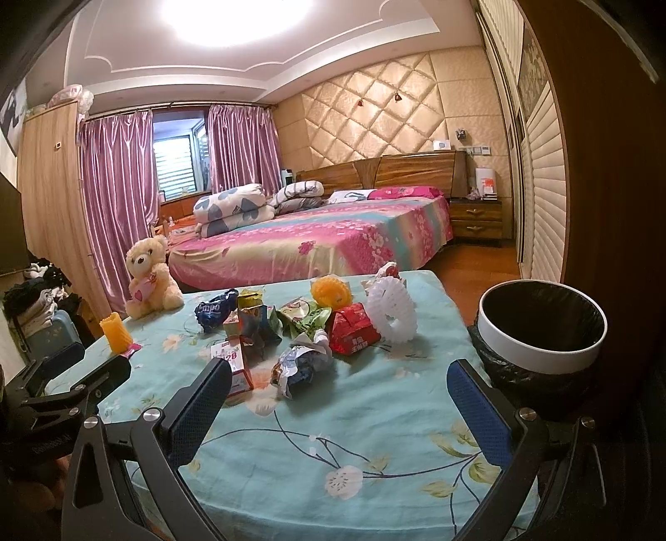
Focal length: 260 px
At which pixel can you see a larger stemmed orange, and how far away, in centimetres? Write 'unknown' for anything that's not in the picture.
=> unknown
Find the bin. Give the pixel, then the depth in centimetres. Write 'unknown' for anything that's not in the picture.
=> (541, 333), 29 cm
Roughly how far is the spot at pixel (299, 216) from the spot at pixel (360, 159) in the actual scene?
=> About 135 cm, straight-line.
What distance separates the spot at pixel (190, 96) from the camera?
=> I'd say 184 cm.
